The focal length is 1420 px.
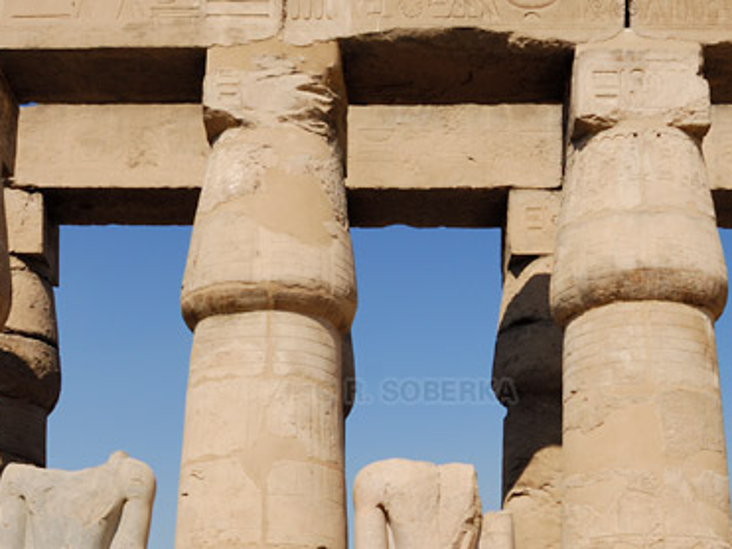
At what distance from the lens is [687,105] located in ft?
34.2

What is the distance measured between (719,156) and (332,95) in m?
5.23

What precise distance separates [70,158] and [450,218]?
13.3ft

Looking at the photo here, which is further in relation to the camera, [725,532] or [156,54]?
[156,54]

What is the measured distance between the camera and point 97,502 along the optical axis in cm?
895

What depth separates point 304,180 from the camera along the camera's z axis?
34.2 ft

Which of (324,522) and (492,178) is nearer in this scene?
(324,522)

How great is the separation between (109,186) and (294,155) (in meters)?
4.47

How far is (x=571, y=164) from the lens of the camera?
10.7 meters

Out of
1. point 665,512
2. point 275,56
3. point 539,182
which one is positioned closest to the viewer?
point 665,512

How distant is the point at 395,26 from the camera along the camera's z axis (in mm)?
10971

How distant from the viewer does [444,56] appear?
1126 centimetres

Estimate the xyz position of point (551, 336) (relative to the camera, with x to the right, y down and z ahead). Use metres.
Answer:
(1.91, 0.64, 14.52)

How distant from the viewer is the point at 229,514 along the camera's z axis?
377 inches

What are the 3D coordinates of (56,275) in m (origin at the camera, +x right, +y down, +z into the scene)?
(-3.20, 0.02, 14.85)

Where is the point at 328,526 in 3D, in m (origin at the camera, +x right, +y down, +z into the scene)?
(-0.26, 1.74, 9.70)

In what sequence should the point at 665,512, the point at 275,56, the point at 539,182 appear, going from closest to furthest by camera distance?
the point at 665,512 < the point at 275,56 < the point at 539,182

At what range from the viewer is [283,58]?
10877mm

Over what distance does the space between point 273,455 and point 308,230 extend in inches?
65.7

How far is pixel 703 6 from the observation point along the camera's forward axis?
11069 millimetres

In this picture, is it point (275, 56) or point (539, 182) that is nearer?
point (275, 56)

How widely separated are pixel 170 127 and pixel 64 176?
119cm

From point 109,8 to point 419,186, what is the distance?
4.34 meters
